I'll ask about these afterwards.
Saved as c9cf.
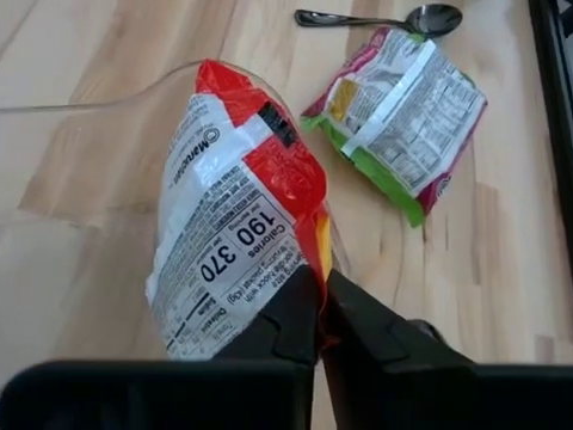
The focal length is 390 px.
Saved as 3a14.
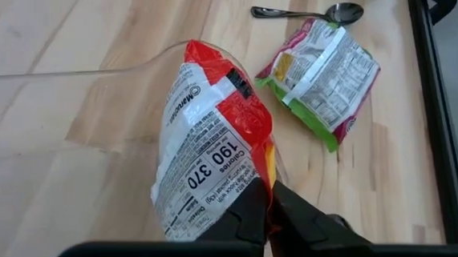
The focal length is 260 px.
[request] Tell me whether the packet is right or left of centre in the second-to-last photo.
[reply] right
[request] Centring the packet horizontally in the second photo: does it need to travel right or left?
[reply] left
